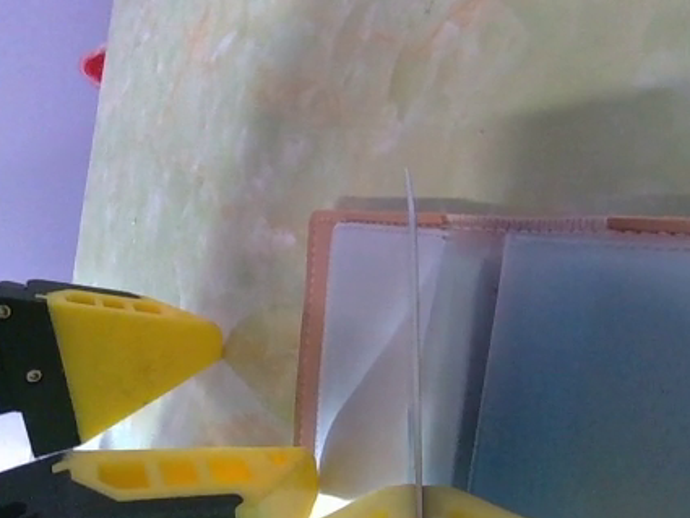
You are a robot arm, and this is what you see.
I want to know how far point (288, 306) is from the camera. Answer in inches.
8.3 in.
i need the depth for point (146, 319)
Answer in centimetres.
24.0 cm.
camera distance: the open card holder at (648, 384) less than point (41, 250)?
Yes.
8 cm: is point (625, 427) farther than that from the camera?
Yes.
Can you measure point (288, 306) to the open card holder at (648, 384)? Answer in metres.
0.134 m.
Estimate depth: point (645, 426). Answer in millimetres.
95 mm.
